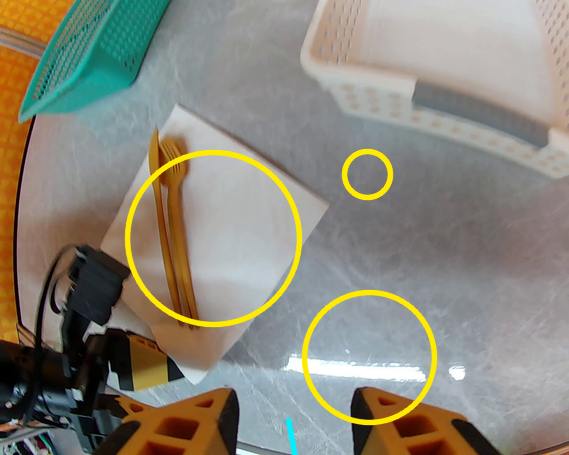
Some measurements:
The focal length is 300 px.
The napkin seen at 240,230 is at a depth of 0.243 m.
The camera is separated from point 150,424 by 0.060 m.
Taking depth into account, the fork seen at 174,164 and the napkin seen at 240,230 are 0.093 m apart.
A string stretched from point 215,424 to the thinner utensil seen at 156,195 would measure 0.240 m.
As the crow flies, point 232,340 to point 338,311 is 0.095 m.
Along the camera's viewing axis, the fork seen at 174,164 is 0.255 m out.
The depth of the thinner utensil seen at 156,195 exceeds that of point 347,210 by 0.044 m.
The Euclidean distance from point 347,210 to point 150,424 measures 0.188 m.
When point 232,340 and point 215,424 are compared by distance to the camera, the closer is point 215,424.
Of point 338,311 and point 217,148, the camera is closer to point 338,311.
